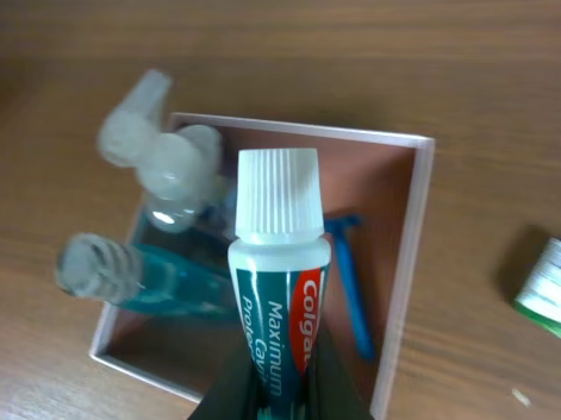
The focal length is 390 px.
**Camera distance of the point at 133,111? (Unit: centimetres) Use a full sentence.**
The point at 133,111 lies at roughly 21.7 centimetres from the camera.

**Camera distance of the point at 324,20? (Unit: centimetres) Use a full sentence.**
The point at 324,20 lies at roughly 40.6 centimetres from the camera.

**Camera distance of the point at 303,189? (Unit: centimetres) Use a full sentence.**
The point at 303,189 lies at roughly 6.7 centimetres from the camera.

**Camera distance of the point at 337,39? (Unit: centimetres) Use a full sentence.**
The point at 337,39 lies at roughly 39.5 centimetres from the camera.

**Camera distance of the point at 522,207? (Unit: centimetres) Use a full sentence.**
The point at 522,207 lies at roughly 30.3 centimetres from the camera.

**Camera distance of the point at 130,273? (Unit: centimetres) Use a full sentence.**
The point at 130,273 lies at roughly 20.0 centimetres from the camera.

